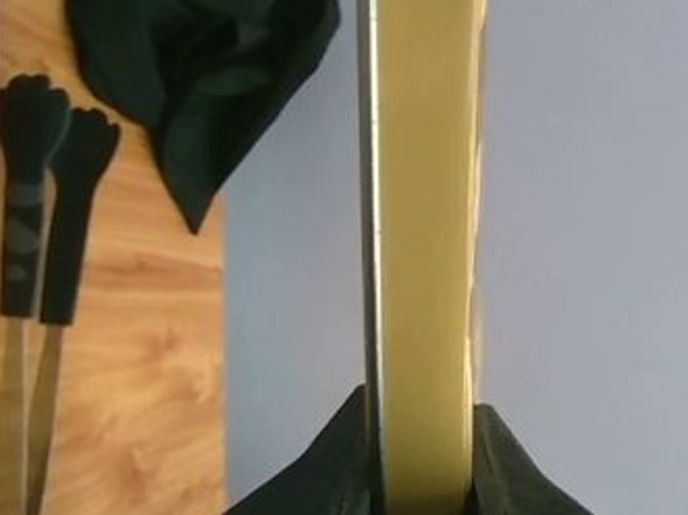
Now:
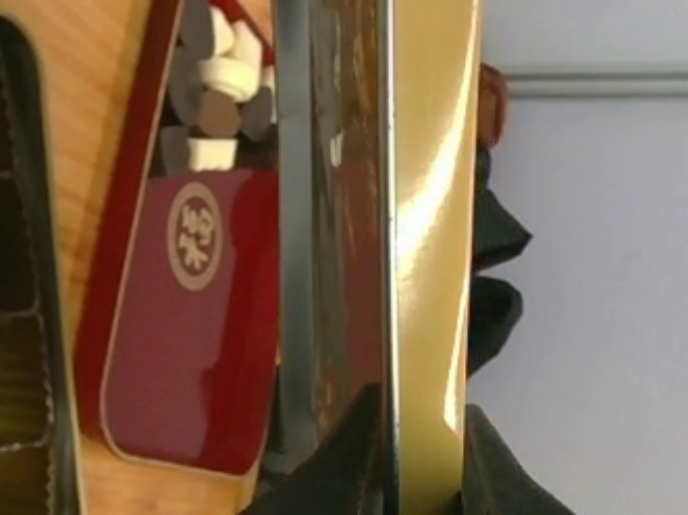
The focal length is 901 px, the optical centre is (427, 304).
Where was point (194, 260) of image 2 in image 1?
out of view
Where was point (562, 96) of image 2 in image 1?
out of view
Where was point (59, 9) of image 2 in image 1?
out of view
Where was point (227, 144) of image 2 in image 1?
out of view
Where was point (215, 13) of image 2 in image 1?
out of view
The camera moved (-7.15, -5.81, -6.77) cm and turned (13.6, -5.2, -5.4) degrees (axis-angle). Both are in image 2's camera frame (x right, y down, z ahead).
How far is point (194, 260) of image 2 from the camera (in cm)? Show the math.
In image 1: out of view, so can't triangulate
Estimated depth ≈ 47.1 cm
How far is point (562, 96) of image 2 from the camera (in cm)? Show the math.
In image 1: out of view, so can't triangulate
Estimated depth ≈ 96.3 cm
